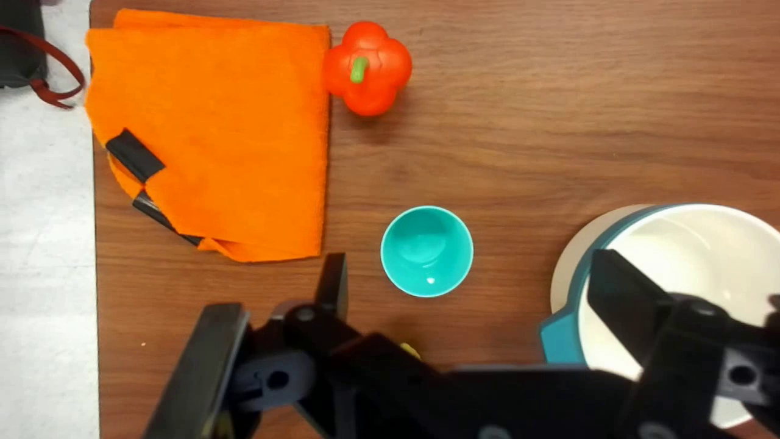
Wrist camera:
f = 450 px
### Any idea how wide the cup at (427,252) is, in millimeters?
61

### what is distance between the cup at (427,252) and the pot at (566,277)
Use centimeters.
9.1

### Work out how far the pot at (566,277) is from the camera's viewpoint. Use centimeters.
28.1

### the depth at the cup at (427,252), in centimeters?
31.3

